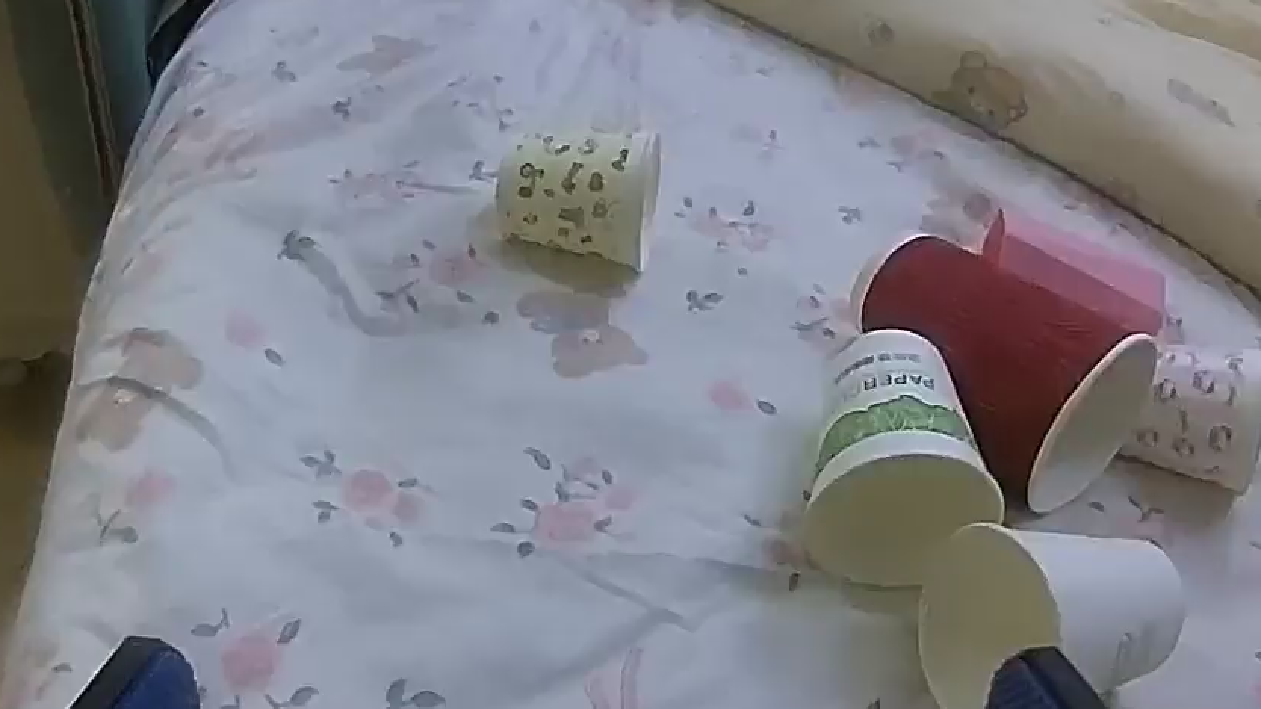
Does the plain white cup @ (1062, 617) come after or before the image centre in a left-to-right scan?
after

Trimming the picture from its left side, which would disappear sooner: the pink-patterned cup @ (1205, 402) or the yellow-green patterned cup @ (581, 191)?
the yellow-green patterned cup

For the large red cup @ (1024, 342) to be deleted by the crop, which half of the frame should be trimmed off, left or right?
right

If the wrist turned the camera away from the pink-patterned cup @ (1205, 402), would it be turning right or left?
left

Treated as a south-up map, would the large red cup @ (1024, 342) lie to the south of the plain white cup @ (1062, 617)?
yes

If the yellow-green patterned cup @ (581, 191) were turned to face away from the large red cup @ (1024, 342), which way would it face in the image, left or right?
left

